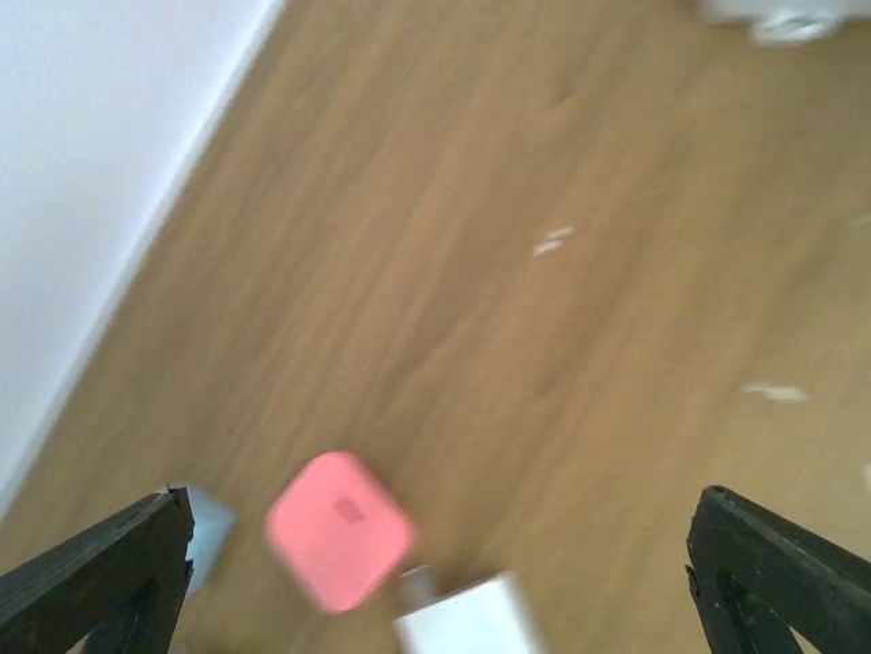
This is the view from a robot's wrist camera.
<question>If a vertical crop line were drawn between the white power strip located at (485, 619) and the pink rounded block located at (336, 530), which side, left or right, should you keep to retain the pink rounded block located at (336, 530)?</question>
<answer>Left</answer>
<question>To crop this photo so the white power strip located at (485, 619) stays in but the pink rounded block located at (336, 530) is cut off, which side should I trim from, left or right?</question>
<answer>Left</answer>
